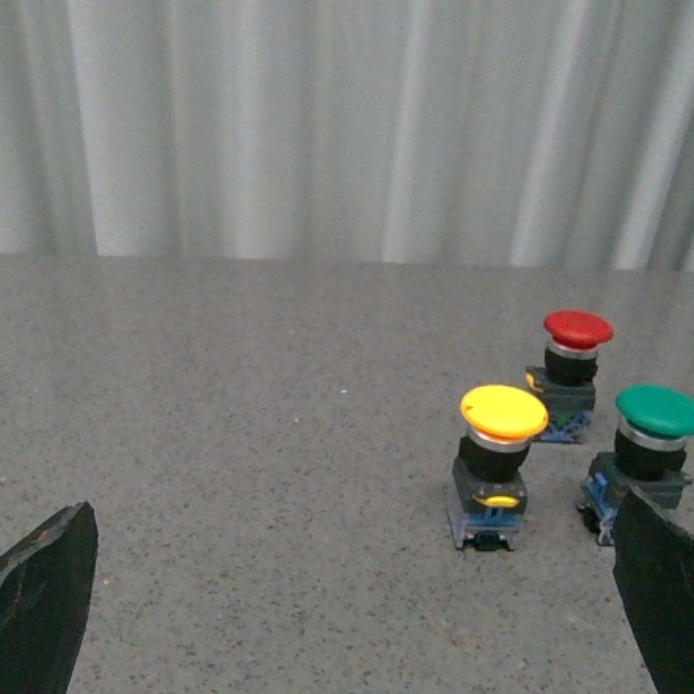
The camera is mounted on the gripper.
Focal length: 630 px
1. As seen in the picture, which way should the gripper move horizontally to close the gap between itself and the yellow button @ [509, 415]?
Right.
2. In image coordinates, is the green button @ [655, 409] located right or left of the yellow button @ [509, 415]?
Right.
3. The gripper should back off from the red button @ [581, 330]; which way should it move sideways?
Left.
